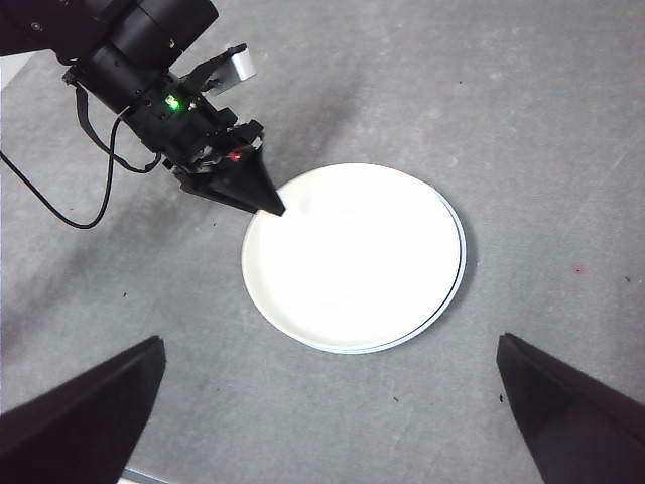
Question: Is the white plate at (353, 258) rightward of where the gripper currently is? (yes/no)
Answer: Yes

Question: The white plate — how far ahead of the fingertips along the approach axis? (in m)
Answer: 0.312 metres

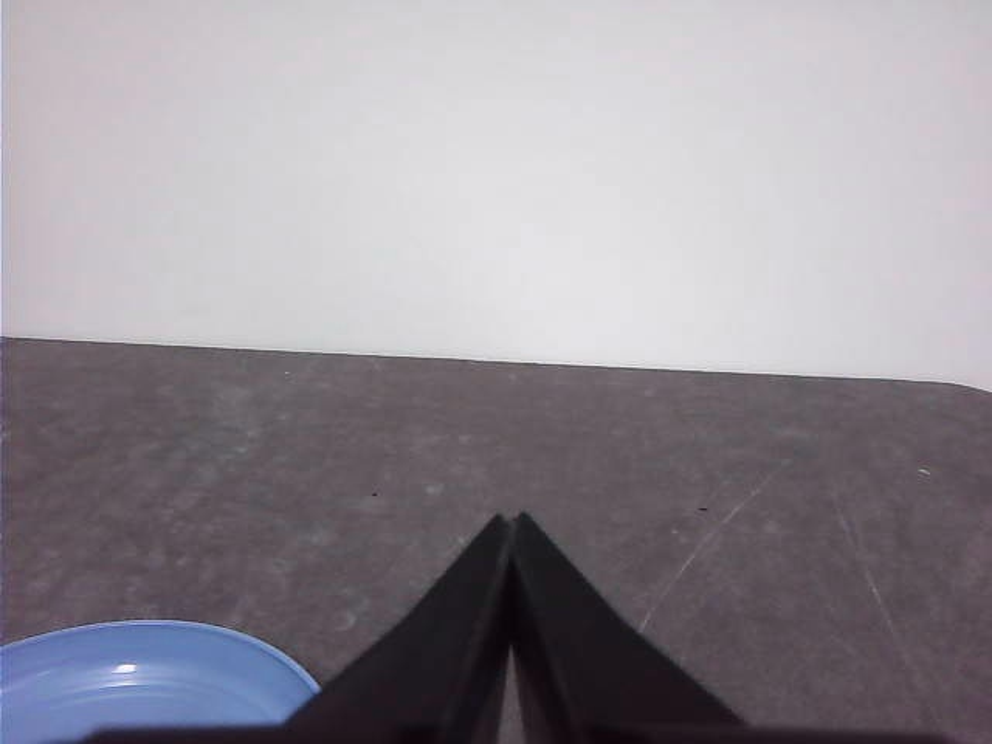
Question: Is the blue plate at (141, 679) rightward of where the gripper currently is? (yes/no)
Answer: No

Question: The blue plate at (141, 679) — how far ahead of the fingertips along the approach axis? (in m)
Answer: 0.131 metres

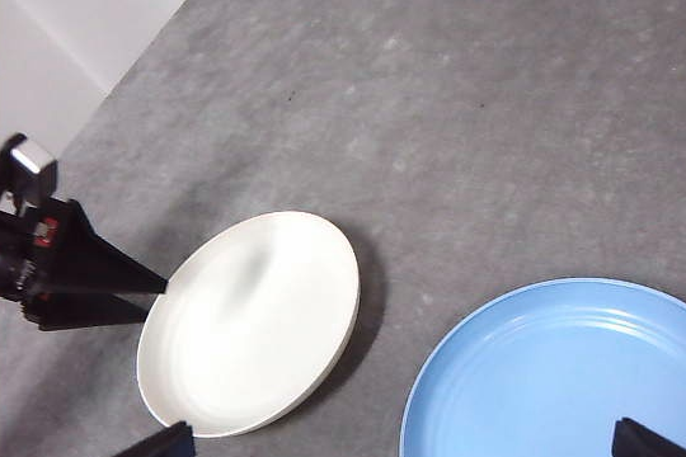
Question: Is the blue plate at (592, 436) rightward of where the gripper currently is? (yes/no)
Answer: Yes

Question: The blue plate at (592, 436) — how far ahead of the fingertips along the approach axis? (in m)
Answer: 0.175 metres

